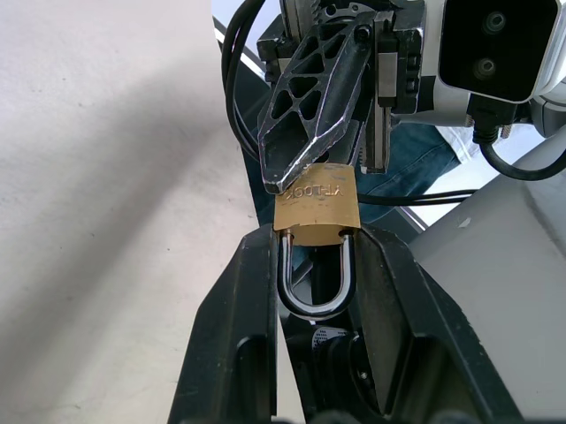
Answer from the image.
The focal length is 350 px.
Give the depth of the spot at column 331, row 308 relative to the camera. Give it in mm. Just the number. 84
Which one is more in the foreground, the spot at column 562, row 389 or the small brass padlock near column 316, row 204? small brass padlock near column 316, row 204
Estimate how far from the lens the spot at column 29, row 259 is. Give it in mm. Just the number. 167
